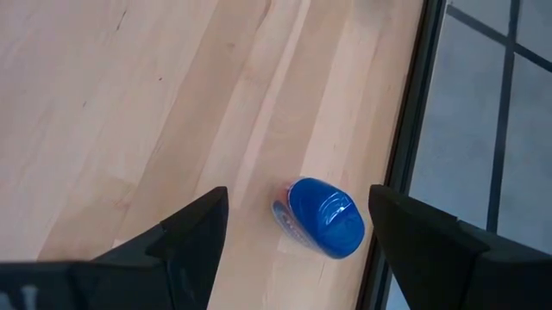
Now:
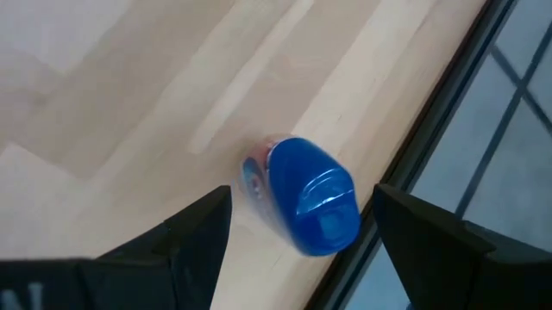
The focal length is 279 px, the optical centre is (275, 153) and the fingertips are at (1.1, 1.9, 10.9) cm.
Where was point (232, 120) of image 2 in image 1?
[255, 176]
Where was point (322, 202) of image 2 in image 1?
[334, 216]
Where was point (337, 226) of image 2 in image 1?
[350, 230]
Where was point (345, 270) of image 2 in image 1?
[377, 268]
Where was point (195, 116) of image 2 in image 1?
[229, 182]
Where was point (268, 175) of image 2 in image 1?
[291, 209]
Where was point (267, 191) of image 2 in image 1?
[294, 220]
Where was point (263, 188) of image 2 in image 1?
[291, 219]
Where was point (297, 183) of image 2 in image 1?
[314, 209]
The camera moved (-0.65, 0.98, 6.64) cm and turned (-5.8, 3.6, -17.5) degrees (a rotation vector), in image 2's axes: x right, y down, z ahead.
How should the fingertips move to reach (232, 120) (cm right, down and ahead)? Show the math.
Match in image 1: (255, 176)
Lens distortion: small, but the point shifts too little to triangulate reliably
Depth: about 20.5 cm
Right of the camera = (x - centre x) * depth / focal length = (232 - 275) * 20.5 / 279 = -3.2 cm
Down from the camera = (y - centre y) * depth / focal length = (120 - 153) * 20.5 / 279 = -2.4 cm
Offset = (right, down, depth) - fingertips = (-3.2, -2.4, 20.5) - (1.1, 1.9, 10.9) = (-4.3, -4.3, 9.6) cm
Between the fingers? no
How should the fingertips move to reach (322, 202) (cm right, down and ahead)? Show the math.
Match in image 1: (334, 216)
Lens distortion: small
Without the rotation = (334, 216) rotated by (5.8, -3.6, 17.5) degrees = (298, 199)
Disparity in x = 298 - 322 = -24 px
Pixels from centre = 298 - 275 = 23 px
Depth = (focal length * move right - pixels from centre * move ahead) / disparity = (279 * (-0.65) - 23 * 6.64) / (-24) = (-181.35 - 152.72) / (-24) = -334.07 / (-24) = 13.9 cm
Right of the camera = (x - centre x) * depth / focal length = (322 - 275) * 13.9 / 279 = 2.3 cm
Down from the camera = (y - centre y) * depth / focal length = (202 - 153) * 13.9 / 279 = 2.4 cm
Offset = (right, down, depth) - fingertips = (2.3, 2.4, 13.9) - (1.1, 1.9, 10.9) = (1.2, 0.5, 3.0) cm
Between the fingers? no
